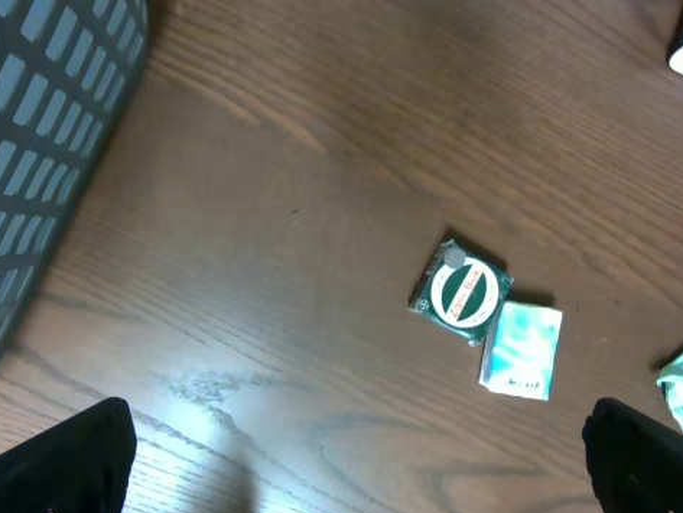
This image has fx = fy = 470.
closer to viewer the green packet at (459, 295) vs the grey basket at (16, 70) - the grey basket
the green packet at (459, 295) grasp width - 7 centimetres
